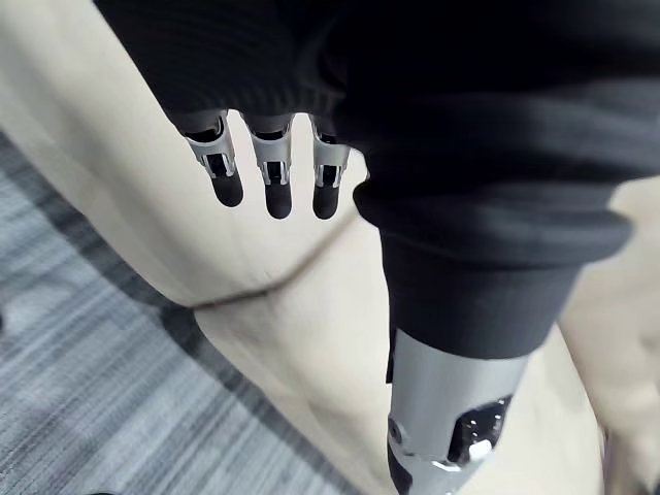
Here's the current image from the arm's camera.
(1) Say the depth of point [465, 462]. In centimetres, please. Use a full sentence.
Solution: From the lens, point [465, 462] is about 7.6 centimetres away.
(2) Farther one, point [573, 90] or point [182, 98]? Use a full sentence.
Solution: Comparing point [573, 90] with point [182, 98], the object at greater depth is point [182, 98].
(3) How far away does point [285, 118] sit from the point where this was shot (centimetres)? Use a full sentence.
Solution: Measured from the camera, point [285, 118] is 12.0 centimetres away.
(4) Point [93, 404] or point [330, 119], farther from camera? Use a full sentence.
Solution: Of point [93, 404] and point [330, 119], the one farther from the camera is point [93, 404].
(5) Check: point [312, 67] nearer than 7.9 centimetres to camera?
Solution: yep
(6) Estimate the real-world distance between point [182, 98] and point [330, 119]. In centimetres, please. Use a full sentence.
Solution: Point [182, 98] and point [330, 119] sit about 4.4 centimetres from each other.
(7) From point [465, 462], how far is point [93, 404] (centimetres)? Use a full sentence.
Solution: The 3D distance between point [465, 462] and point [93, 404] comes to 61.9 centimetres.
